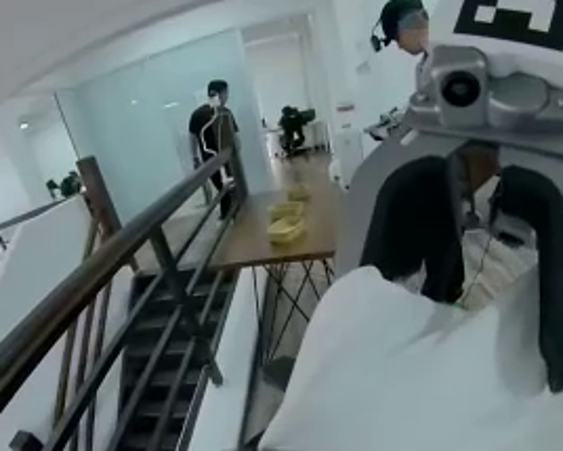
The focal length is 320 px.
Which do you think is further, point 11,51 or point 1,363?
point 11,51

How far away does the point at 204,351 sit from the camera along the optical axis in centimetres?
134.9

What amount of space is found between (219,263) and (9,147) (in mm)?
3430

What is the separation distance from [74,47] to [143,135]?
221.1cm

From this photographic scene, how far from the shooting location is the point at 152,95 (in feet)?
13.917

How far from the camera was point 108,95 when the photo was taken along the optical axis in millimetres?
4213

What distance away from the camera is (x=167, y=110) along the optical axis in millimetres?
4325

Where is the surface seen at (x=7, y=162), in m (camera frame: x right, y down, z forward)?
(-3.055, -0.867, 2.906)

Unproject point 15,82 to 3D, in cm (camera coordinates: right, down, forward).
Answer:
(-239.3, -146.3, 234.8)

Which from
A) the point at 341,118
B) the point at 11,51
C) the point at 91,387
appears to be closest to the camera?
the point at 91,387

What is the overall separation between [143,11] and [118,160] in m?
2.883

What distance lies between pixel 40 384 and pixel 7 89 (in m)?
2.733

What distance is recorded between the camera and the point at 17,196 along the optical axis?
3.055 m

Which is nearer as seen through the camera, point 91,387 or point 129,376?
point 91,387

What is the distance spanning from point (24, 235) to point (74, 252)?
19.83 inches

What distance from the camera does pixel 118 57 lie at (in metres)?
3.735

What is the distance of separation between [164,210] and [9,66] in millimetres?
2742

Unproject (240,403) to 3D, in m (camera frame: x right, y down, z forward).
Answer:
(-0.190, 0.856, 1.352)

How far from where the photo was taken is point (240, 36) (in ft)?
12.949

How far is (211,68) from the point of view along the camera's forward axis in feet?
13.514

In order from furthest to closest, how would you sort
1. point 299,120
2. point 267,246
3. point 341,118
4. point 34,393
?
point 299,120
point 341,118
point 34,393
point 267,246

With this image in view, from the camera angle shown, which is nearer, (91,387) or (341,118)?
(91,387)

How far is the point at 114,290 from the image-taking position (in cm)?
292.0
